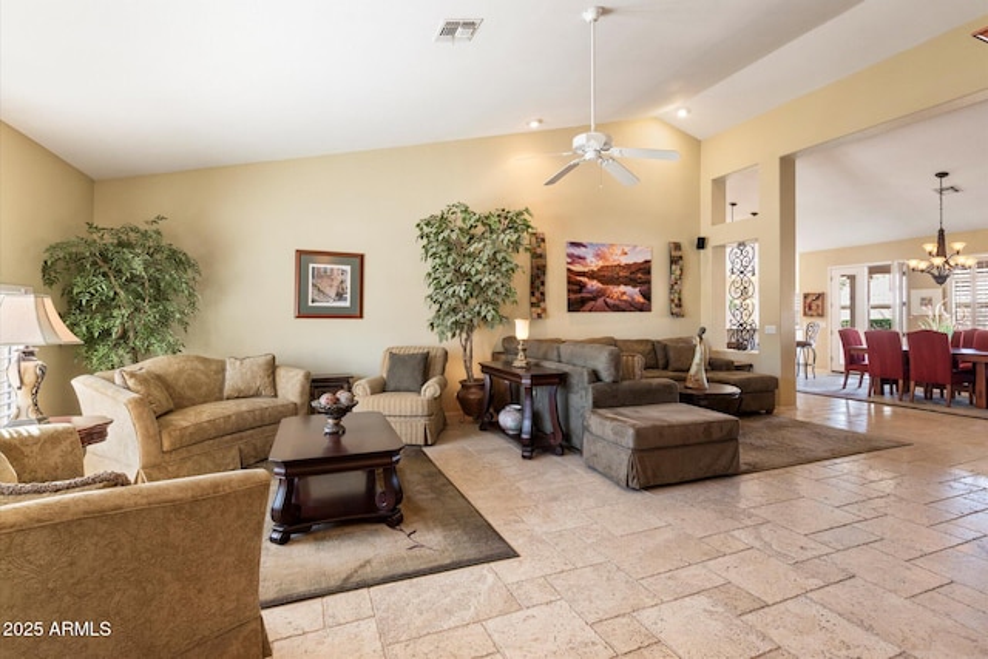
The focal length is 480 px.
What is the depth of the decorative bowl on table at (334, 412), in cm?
312.1
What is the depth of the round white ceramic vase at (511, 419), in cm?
473.8
